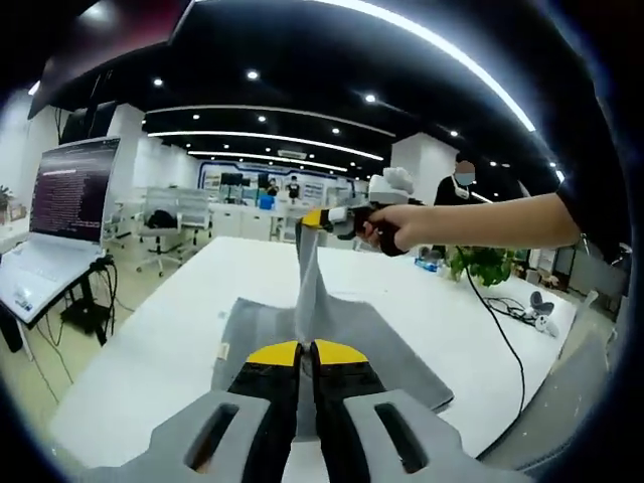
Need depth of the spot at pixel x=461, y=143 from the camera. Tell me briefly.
The depth of the spot at pixel x=461, y=143 is 123.7 in.

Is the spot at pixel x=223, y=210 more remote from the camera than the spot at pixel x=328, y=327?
Yes.

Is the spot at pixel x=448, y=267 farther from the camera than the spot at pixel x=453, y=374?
Yes.

